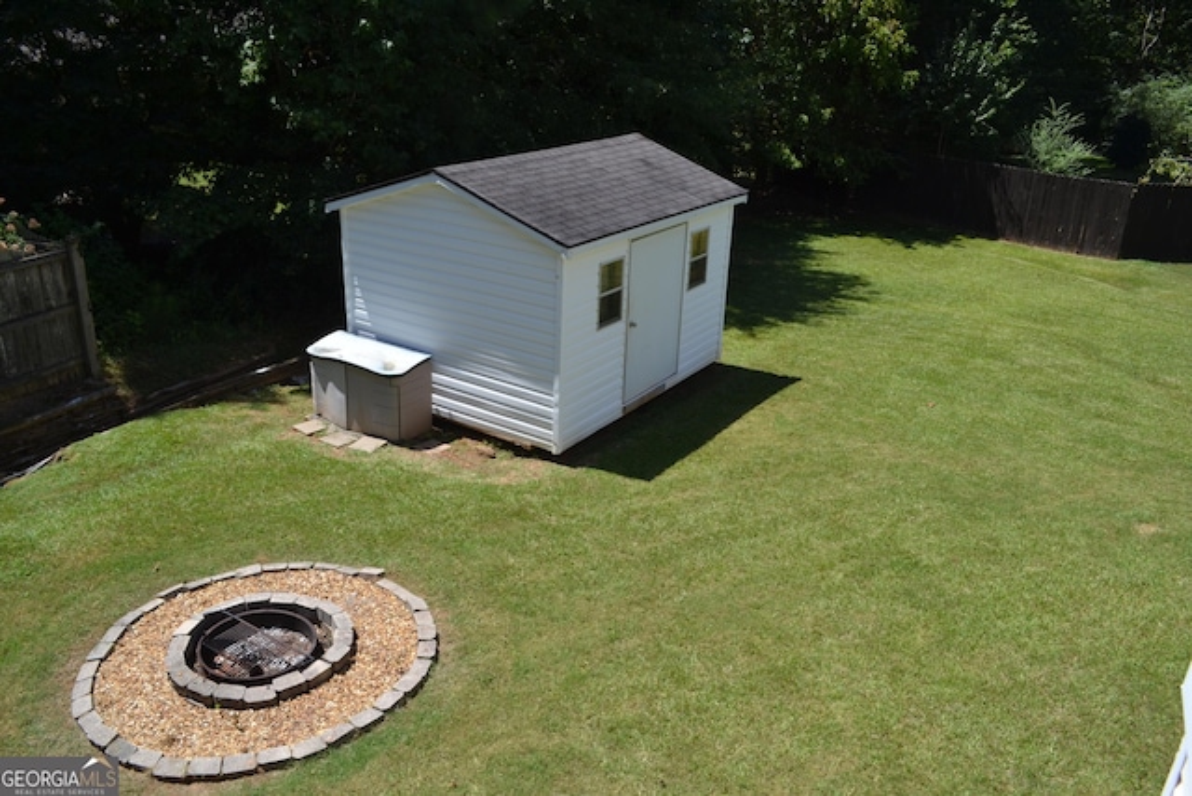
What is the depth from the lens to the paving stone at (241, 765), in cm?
585.5
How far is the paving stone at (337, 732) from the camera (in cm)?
614.8
